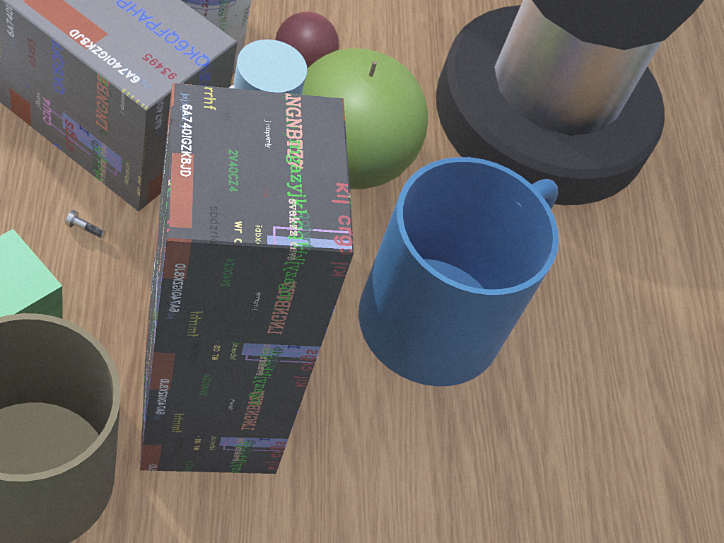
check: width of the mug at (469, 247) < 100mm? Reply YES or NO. YES
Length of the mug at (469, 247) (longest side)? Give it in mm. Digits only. 124
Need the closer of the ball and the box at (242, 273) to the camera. box
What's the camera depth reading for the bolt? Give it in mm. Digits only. 642
